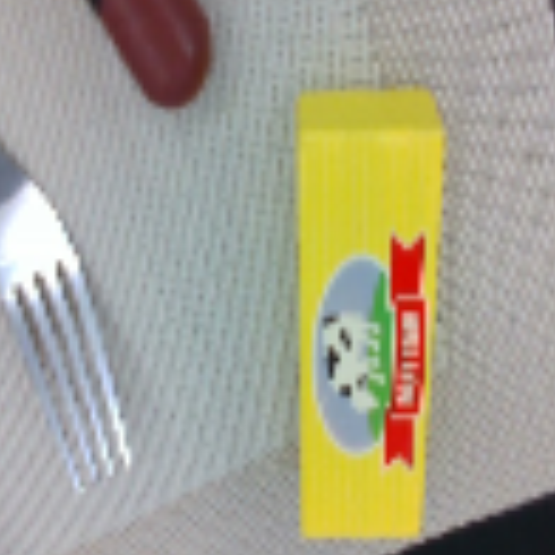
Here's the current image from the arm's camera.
The z-distance from the camera to the fork at (x=42, y=285) is 200 millimeters.
The estimated depth of the surface at (x=393, y=359) from the camera is 187 millimeters.
Comparing the yellow packet at (x=370, y=308) and the surface at (x=235, y=450), the more distant object is the surface at (x=235, y=450).
The surface at (x=484, y=8) appears at a camera distance of 187 millimeters.
